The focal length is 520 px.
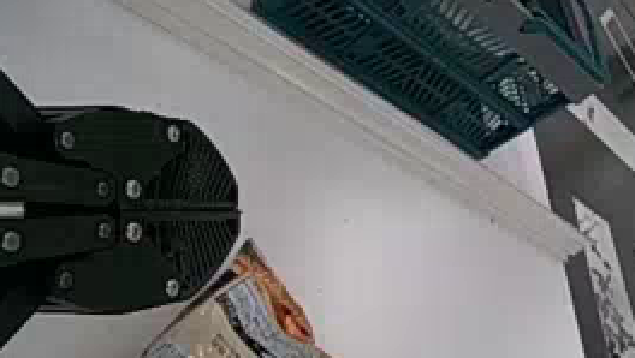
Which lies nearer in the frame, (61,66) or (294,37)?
(61,66)

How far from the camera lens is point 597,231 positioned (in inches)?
105.74

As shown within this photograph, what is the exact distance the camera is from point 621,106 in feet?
14.071

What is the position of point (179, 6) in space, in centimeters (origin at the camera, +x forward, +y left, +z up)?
(37.2, 9.0, 11.5)

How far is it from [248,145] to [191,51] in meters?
0.077

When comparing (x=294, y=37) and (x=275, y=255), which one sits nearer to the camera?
(x=275, y=255)

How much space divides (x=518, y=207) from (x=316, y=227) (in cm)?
26.2

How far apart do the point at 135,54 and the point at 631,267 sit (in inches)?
123.52

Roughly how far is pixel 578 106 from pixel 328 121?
355.3cm

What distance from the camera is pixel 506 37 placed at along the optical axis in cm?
43.1

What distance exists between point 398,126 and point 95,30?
0.758 feet

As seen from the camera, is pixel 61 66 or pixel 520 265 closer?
pixel 61 66

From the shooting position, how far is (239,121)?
385 millimetres

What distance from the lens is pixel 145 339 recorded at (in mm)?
279

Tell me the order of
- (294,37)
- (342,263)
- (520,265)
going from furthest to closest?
(520,265), (294,37), (342,263)

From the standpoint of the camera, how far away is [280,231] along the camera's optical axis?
1.184ft

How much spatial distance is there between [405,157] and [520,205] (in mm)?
156

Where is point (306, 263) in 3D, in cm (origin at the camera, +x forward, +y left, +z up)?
(36.1, 0.6, -5.8)

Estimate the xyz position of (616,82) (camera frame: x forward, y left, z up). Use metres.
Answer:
(4.594, -2.814, 0.919)

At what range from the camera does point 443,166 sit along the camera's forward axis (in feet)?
1.591

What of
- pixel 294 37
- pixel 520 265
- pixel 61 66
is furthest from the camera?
pixel 520 265

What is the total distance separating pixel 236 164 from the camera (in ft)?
1.200

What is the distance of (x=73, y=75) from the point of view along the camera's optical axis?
327 mm
